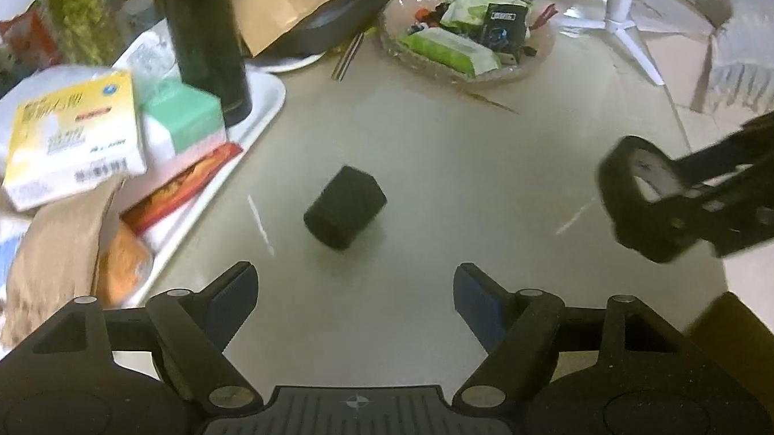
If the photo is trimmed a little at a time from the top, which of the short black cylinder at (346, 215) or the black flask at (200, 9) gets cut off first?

The black flask.

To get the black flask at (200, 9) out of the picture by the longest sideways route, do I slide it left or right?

Right.

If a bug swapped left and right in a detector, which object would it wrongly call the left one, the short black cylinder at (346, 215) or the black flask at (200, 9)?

The short black cylinder.

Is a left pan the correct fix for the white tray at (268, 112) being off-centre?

Yes.

